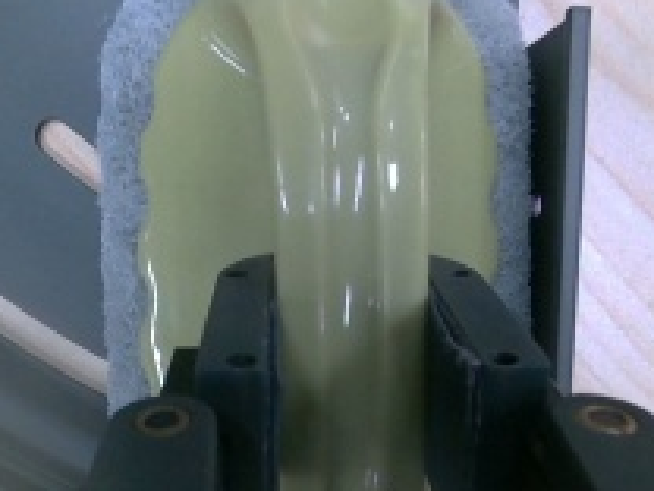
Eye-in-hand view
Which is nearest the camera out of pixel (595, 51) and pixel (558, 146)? pixel (558, 146)
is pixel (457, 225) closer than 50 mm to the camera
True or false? false
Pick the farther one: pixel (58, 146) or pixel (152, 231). pixel (58, 146)
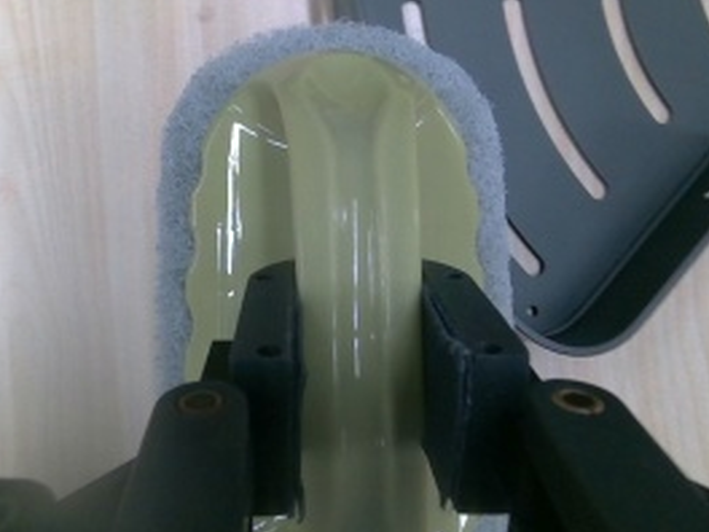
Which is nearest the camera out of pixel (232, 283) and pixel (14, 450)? pixel (232, 283)
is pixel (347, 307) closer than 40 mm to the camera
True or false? false
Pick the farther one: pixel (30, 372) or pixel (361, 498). pixel (30, 372)
